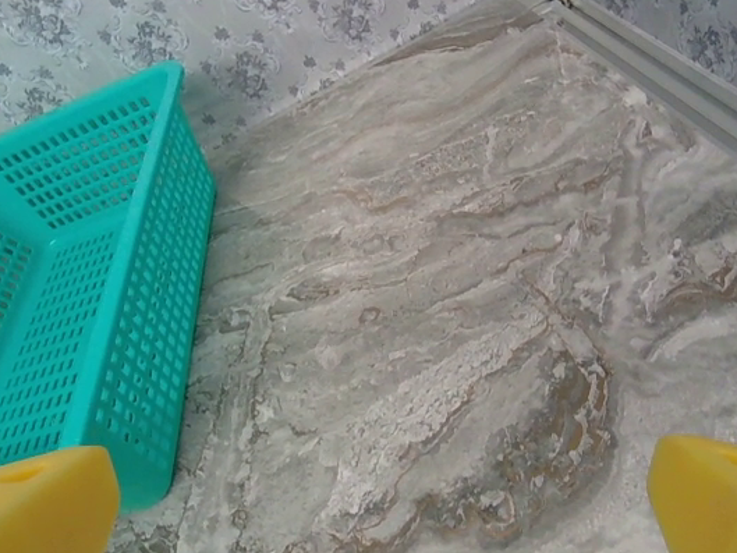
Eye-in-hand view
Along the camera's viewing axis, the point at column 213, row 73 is 510 millimetres out.
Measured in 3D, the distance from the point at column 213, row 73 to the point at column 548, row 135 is 318 millimetres.
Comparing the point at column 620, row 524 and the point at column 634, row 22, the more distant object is the point at column 634, row 22.
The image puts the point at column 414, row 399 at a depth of 300 millimetres.
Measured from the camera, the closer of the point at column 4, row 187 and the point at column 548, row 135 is the point at column 548, row 135.
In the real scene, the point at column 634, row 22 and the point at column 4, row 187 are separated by 582 millimetres, point to point.
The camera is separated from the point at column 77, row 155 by 478 millimetres.
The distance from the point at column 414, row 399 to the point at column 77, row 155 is 376 millimetres.
